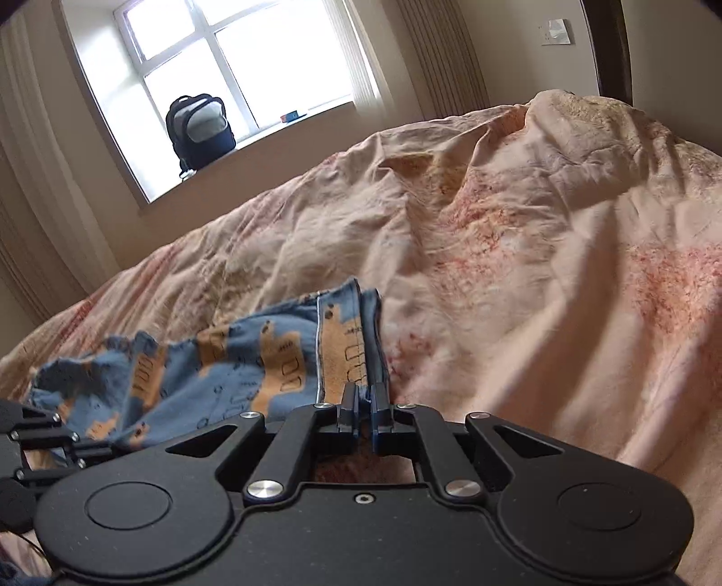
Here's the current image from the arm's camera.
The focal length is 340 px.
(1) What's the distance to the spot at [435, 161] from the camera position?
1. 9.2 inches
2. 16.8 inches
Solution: 2
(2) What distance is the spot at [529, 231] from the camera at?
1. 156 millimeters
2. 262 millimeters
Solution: 2
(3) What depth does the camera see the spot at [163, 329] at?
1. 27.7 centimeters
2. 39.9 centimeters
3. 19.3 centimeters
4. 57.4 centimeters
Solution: 2
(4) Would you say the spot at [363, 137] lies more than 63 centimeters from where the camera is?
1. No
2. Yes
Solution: 2
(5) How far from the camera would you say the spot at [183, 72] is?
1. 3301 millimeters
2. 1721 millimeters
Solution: 2
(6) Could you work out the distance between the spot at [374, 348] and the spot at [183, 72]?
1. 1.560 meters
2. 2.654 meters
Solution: 2
